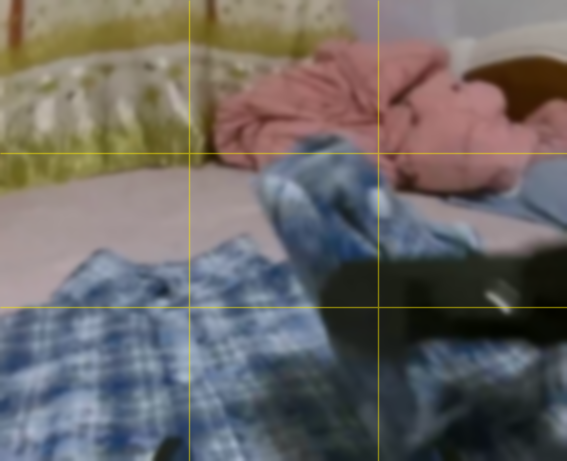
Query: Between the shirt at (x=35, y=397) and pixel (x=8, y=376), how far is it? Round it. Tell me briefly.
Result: 4cm
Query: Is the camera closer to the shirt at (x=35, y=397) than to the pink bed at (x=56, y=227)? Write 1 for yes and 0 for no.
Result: 1
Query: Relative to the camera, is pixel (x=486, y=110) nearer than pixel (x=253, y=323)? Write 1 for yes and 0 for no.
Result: 0
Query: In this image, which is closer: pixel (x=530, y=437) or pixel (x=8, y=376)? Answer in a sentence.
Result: Pixel (x=530, y=437) is in front.
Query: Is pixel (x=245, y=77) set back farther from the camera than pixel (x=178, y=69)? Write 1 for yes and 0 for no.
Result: 1
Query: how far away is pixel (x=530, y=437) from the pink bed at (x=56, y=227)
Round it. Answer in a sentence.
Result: They're about 67cm apart.
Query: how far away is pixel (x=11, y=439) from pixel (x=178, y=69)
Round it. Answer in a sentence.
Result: I'd say 95cm.
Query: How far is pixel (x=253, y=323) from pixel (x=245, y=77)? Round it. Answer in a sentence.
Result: The distance is about 95cm.
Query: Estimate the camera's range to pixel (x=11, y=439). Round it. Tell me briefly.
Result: Looks like 20cm.
